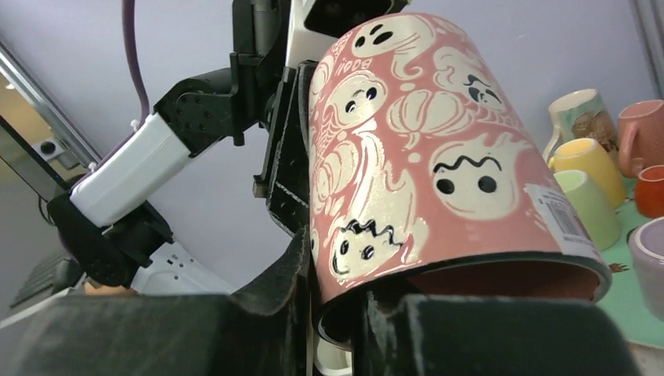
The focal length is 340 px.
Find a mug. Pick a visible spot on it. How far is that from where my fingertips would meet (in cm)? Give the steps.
Where the fingertips would meet: pixel (333, 233), depth ~ 14.9 cm
Mug: pixel (582, 156), depth ~ 50.1 cm
Forward = object depth - fingertip depth = 50.1 - 14.9 = 35.2 cm
Right of the fingertips ~ 37.0 cm
Down from the fingertips ~ -7.2 cm
Total distance = sqrt(forward**2 + right**2 + down**2) = sqrt(35.2**2 + 37.0**2 + (-7.2)**2) = 51.6 cm
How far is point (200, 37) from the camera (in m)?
0.647
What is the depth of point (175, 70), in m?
0.667
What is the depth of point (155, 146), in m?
0.327
